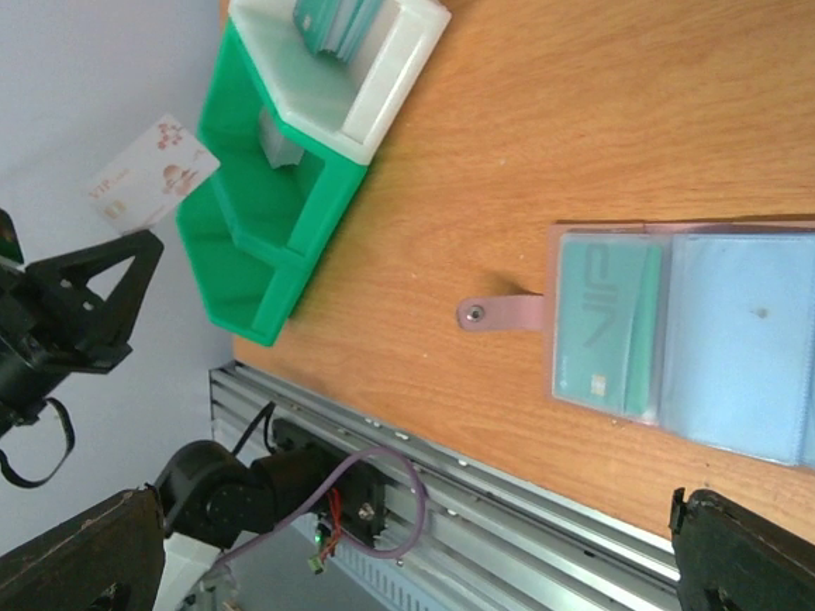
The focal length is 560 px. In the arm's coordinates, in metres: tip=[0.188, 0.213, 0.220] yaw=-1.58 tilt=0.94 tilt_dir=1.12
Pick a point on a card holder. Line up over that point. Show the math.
Card holder: pixel (698, 341)
Spot straight below the gripper: (804, 375)
Error right in the picture ≈ -0.042 m
Error up in the picture ≈ 0.010 m
Picture right, in the arm's axes = (cos(yaw), sin(yaw)) = (cos(-1.58), sin(-1.58)) = (-0.009, -1.000)
Picture up, in the arm's axes = (-sin(yaw), cos(yaw)) = (1.000, -0.009)
Move = error right * picture right + error up * picture up = -0.042 * (-0.009, -1.000) + 0.010 * (1.000, -0.009) = (0.010, 0.042) m
New position = tip + move = (0.188, 0.213) + (0.010, 0.042) = (0.198, 0.255) m
Distance to move = sqrt(0.010^2 + 0.042^2) = 0.043 m
Already lined up (within 0.02 m)? 0.043 >= 0.02, so no
